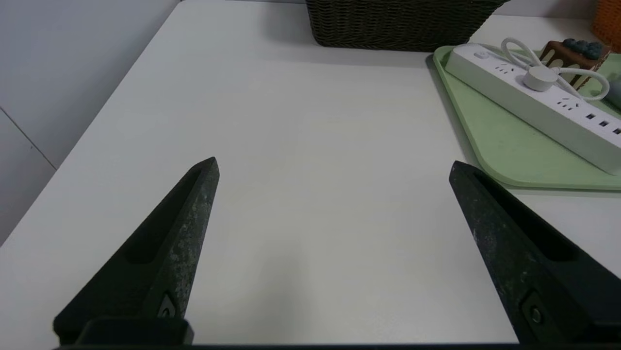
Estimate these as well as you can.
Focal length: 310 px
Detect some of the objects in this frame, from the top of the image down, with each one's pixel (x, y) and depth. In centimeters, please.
1. dark brown wicker basket: [409, 25], 43.2 cm
2. white power strip: [594, 134], 31.1 cm
3. green tray: [513, 152], 33.2 cm

